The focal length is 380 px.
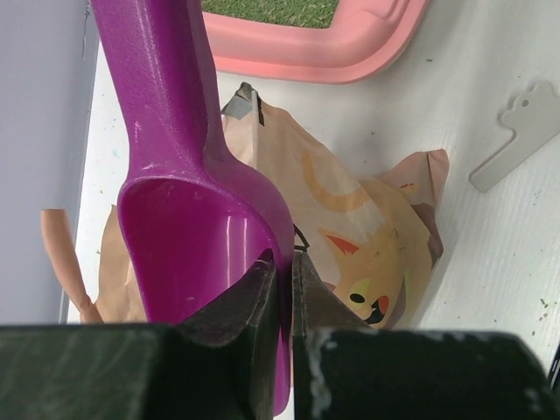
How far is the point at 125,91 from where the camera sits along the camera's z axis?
101 millimetres

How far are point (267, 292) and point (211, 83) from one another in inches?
2.38

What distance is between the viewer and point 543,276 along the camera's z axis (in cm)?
31.7

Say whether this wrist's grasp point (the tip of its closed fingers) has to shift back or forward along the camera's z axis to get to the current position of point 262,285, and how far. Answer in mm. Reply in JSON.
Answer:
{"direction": "back", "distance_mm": 46}

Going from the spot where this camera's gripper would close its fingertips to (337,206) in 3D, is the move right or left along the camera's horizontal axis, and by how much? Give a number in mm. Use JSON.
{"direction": "right", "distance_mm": 39}

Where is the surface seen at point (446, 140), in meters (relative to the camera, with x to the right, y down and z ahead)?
(0.160, -0.067, 0.355)

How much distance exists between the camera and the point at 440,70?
1.166 ft

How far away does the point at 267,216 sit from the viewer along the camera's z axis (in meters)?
0.125

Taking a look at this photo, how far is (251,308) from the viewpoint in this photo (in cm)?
8.8

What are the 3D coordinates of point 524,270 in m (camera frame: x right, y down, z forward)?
(0.219, 0.055, 0.325)

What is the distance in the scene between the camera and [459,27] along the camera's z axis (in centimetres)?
34.5

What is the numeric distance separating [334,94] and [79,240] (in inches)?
20.57

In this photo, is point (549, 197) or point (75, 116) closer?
point (549, 197)

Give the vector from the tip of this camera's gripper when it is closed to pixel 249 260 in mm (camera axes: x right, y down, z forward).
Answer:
(-16, 3, 9)

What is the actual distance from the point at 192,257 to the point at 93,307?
11.1 cm

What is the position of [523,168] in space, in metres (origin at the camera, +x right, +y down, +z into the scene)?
(0.216, -0.037, 0.322)

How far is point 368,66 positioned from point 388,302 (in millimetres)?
191

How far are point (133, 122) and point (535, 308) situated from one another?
362 millimetres

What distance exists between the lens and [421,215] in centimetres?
33.9

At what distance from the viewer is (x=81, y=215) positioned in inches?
26.53

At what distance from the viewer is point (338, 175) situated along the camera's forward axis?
290 millimetres

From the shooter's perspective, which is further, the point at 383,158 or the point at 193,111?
the point at 383,158

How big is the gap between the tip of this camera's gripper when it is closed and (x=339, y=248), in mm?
121

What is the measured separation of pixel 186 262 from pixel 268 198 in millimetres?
48

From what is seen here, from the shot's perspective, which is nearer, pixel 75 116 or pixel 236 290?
pixel 236 290

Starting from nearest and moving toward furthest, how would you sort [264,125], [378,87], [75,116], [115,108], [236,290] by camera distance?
1. [236,290]
2. [264,125]
3. [378,87]
4. [115,108]
5. [75,116]

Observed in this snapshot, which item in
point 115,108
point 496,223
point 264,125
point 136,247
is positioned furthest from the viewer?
point 115,108
